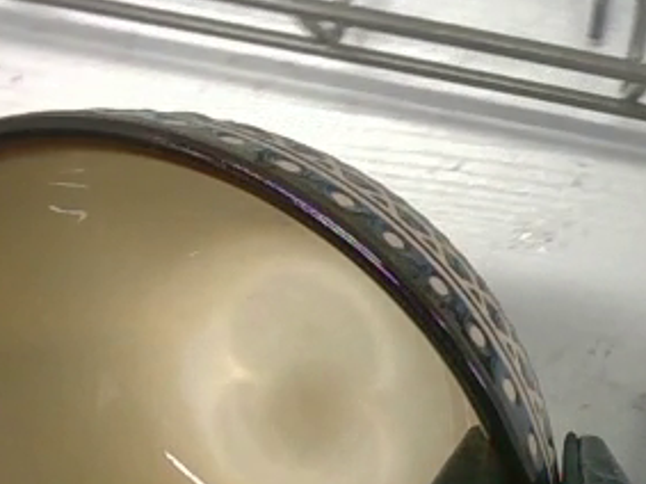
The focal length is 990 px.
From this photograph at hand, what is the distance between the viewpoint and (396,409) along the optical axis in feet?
0.589

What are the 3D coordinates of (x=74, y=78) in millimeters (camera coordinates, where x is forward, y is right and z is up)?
(323, -71, 48)

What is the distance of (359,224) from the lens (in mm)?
122

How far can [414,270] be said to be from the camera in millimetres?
120

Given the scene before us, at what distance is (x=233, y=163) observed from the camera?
0.125 m

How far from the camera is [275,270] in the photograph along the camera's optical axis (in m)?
0.181

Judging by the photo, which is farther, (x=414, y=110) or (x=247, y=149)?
(x=414, y=110)

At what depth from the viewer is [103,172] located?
0.152 meters

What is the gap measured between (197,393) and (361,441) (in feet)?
0.103

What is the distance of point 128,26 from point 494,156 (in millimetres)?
115

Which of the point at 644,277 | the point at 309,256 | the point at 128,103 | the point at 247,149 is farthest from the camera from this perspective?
the point at 128,103

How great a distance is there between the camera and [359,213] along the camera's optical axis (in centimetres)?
12.4

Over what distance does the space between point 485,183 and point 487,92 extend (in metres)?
0.027

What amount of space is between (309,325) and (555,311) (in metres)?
0.135

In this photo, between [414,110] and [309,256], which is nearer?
[309,256]

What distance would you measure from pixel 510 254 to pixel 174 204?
15.4cm

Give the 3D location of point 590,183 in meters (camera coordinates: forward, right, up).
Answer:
(0.295, 0.081, 0.018)

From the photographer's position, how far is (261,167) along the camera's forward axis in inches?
4.89

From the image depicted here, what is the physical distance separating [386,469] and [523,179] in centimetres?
14.0

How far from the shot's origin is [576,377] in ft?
0.969

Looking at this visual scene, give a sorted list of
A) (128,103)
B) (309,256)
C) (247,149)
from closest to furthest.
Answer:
1. (247,149)
2. (309,256)
3. (128,103)

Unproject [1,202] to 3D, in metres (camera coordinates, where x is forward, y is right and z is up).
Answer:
(0.151, -0.043, 0.005)
